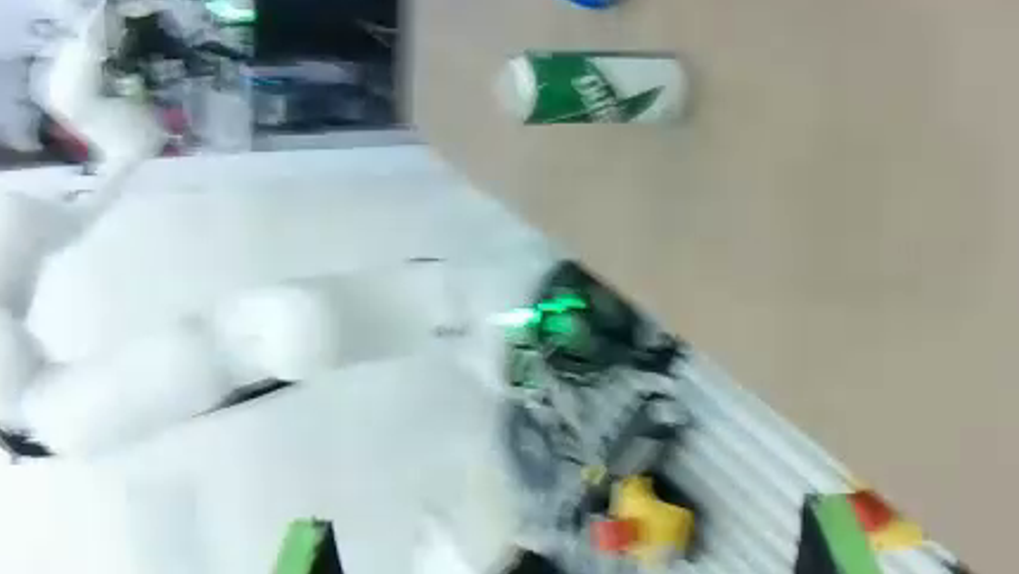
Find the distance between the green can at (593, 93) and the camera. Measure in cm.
around 57.8 cm
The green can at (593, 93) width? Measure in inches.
around 2.0 in
